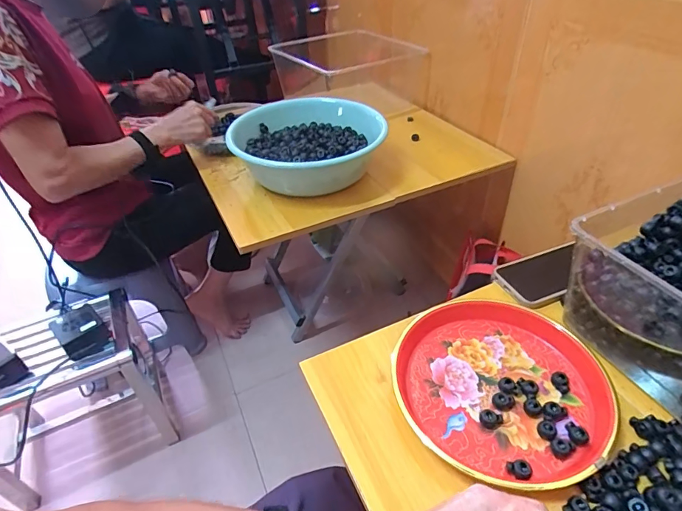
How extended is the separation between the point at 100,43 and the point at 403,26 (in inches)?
28.69

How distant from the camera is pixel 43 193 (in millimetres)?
630

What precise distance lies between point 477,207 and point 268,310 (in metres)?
0.645

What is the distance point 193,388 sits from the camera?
997 mm

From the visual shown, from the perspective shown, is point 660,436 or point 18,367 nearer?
point 660,436

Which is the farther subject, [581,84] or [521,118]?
[521,118]

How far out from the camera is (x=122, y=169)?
2.285 ft

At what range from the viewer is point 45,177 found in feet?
2.027

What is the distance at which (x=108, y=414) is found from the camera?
925 mm

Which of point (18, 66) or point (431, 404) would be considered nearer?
point (431, 404)

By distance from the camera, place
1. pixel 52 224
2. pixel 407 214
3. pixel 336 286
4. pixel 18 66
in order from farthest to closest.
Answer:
pixel 336 286
pixel 407 214
pixel 52 224
pixel 18 66

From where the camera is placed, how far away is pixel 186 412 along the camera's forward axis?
946 mm

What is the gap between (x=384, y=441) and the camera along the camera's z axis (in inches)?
16.77

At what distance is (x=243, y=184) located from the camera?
0.792 metres

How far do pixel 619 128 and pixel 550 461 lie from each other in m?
0.503

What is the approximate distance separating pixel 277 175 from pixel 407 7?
0.485 metres

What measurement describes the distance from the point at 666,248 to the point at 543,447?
10.59 inches

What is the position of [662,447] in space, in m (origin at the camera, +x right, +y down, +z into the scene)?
(0.298, 0.178, 0.387)

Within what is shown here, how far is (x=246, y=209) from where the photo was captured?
2.455ft

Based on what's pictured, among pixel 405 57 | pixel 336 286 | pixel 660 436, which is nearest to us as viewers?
pixel 660 436

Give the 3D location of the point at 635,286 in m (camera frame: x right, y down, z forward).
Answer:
(0.283, 0.030, 0.401)

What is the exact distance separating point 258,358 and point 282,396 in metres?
0.137

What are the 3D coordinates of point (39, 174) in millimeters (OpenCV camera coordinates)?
(-440, -118, 609)
